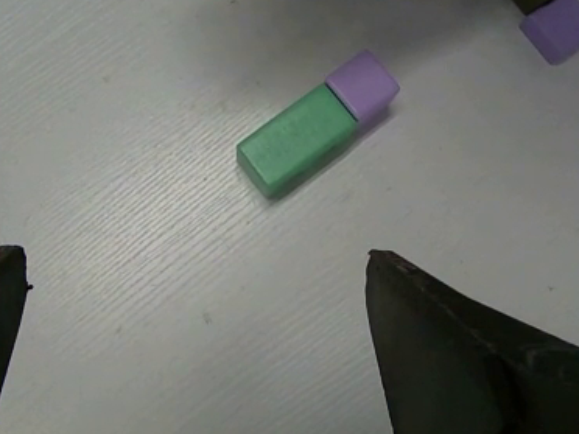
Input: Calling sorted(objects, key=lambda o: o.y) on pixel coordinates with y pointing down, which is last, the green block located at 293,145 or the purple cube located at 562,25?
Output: the green block
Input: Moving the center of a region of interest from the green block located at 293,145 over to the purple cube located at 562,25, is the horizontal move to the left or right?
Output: right
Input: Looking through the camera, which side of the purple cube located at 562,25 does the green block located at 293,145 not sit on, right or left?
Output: right
